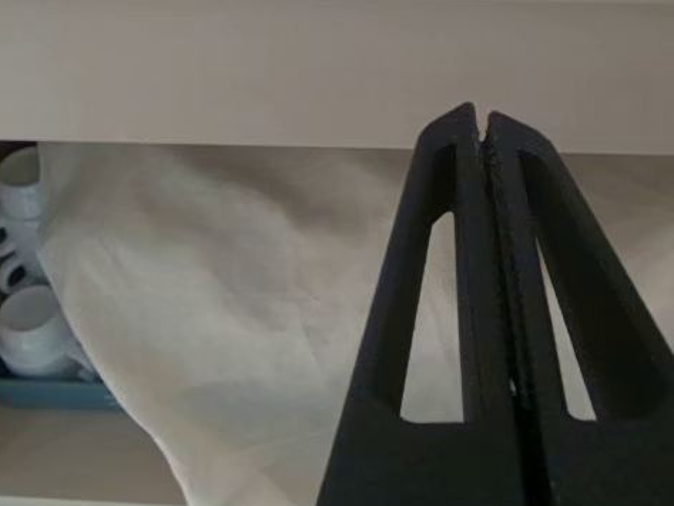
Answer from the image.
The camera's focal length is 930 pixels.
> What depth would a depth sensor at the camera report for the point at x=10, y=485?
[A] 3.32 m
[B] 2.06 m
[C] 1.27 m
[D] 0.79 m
[D]
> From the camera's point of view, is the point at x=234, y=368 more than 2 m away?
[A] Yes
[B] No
[B]
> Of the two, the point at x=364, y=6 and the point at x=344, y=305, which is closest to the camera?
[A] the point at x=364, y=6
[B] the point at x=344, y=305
[A]
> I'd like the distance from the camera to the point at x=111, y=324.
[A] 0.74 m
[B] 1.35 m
[A]
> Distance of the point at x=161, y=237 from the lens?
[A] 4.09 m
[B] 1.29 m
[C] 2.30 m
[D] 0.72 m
[D]
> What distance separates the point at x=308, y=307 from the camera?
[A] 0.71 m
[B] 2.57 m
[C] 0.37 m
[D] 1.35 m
[A]
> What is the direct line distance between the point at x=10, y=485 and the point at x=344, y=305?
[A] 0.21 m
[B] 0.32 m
[B]
